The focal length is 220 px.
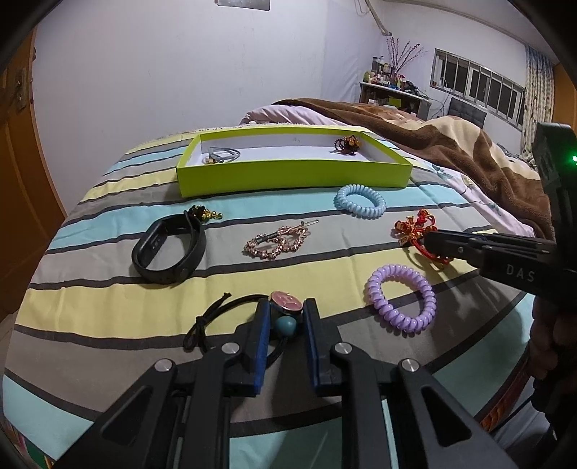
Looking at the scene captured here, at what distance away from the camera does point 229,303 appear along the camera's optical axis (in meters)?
0.129

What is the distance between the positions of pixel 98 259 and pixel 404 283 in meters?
0.255

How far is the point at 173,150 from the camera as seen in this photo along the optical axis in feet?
1.104

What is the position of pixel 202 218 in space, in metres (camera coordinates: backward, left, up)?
(-0.185, 0.073, 0.026)

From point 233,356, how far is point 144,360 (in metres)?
0.070

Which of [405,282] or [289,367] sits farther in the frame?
[405,282]

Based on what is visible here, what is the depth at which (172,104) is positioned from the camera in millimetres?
944

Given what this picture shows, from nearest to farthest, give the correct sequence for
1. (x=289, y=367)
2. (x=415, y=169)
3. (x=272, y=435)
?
1. (x=272, y=435)
2. (x=289, y=367)
3. (x=415, y=169)

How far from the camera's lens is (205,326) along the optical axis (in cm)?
11.7

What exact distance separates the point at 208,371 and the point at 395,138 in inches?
31.54

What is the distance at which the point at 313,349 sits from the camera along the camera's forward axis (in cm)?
8.1

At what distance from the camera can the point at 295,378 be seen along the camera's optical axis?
98 millimetres

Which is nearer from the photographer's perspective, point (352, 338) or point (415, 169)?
point (352, 338)

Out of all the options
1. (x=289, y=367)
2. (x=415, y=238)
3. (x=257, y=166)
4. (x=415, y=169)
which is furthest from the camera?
(x=415, y=169)

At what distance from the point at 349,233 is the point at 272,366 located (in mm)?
125

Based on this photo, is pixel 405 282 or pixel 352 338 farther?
pixel 405 282

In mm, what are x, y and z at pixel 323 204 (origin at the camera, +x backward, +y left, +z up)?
(-213, -37, 42)

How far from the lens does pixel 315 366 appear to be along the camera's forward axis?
2.85 inches

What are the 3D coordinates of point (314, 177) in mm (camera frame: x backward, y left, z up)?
(-226, -31, 74)

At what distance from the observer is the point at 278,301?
0.394 feet

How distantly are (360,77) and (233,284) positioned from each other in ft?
8.623

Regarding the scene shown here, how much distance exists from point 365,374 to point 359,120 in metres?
0.785

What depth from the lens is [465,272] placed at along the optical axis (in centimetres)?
15.4
